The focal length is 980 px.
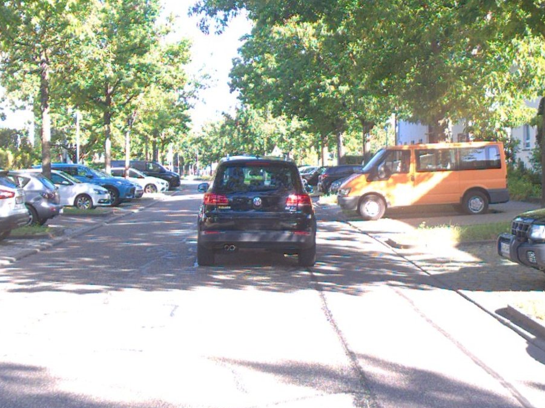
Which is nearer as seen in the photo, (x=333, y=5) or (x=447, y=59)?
(x=447, y=59)

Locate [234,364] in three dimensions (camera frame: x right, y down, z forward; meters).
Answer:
(-0.30, 1.17, 7.58)

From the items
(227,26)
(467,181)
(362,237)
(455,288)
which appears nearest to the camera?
(455,288)

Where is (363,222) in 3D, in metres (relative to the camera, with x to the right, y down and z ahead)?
(2.35, 0.46, 25.31)

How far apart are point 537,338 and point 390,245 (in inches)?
391

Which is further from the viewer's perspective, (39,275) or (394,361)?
(39,275)

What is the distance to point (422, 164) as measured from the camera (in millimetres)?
27394

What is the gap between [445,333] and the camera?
8.96 meters

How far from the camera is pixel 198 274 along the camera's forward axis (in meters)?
13.6

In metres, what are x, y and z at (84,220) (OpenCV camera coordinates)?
(-5.31, 0.46, 27.77)

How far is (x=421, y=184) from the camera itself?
89.9ft

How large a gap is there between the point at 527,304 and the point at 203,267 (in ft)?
18.7

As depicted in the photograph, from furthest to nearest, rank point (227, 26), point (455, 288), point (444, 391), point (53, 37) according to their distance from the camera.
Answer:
point (227, 26), point (53, 37), point (455, 288), point (444, 391)

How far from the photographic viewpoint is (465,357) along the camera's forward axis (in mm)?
7922

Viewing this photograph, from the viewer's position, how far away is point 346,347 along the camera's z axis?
27.1ft

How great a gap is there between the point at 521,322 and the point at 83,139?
59.1m

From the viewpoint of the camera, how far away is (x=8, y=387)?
7001 mm

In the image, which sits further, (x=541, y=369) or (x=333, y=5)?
(x=333, y=5)

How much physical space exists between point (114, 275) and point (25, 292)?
1.78 metres

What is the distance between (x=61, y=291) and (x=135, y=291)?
3.32ft

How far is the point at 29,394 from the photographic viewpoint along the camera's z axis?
6.72 m

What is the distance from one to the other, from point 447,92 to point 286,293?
18425mm

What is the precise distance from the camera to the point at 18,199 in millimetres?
20742
